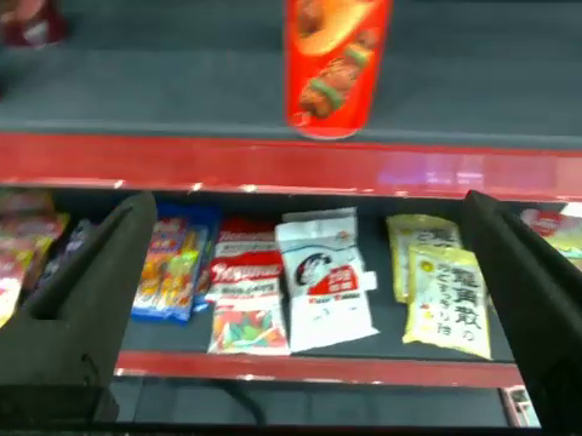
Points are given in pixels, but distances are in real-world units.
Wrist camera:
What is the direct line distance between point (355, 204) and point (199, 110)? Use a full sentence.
The straight-line distance between point (355, 204) and point (199, 110) is 0.492 metres.
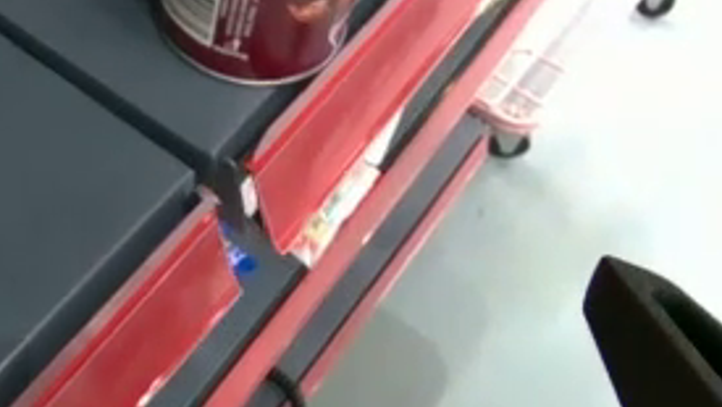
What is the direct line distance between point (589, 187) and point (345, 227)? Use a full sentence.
The straight-line distance between point (589, 187) and point (345, 227) is 0.894 metres.
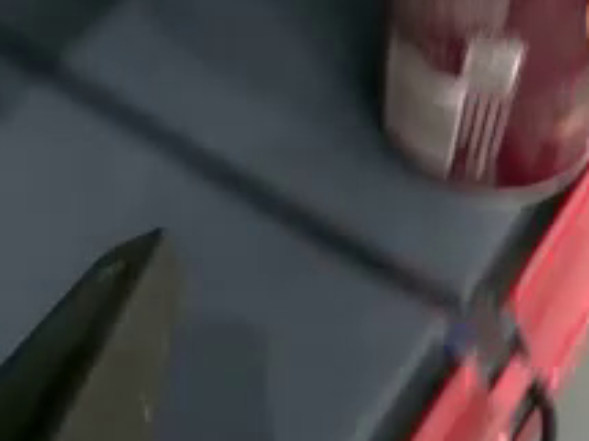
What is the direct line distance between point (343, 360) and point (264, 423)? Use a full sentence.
The straight-line distance between point (343, 360) and point (264, 423) is 0.025 metres.
